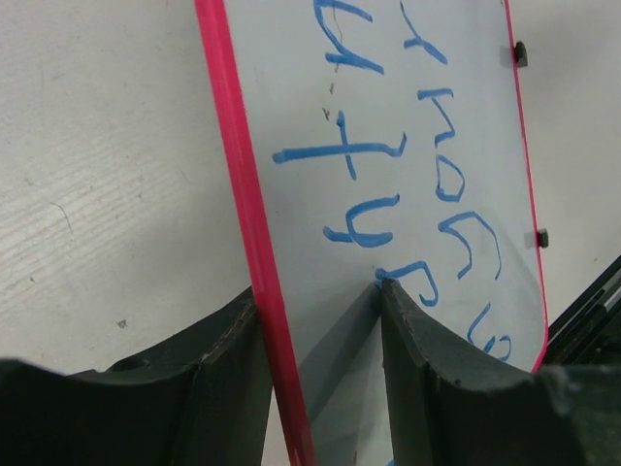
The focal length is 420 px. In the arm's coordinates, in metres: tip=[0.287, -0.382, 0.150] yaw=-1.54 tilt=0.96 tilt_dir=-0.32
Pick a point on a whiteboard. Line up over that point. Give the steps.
Whiteboard: pixel (370, 107)
Spot straight below the gripper: (328, 285)
Offset right in the image ≈ 0.016 m
Offset up in the image ≈ 0.065 m
Image right, in the arm's axes = (cos(yaw), sin(yaw)) = (cos(-1.54), sin(-1.54)) = (0.031, -1.000)
Image up, in the arm's axes = (-sin(yaw), cos(yaw)) = (1.000, 0.031)
Move = offset right * image right + offset up * image up = 0.016 * (0.031, -1.000) + 0.065 * (1.000, 0.031) = (0.065, -0.014) m
New position = tip + move = (0.287, -0.382) + (0.065, -0.014) = (0.352, -0.396) m
Length of the move = sqrt(0.065^2 + (-0.014)^2) = 0.066 m
Lined up to begin with (within 0.02 m)? 0.066 >= 0.02, so no
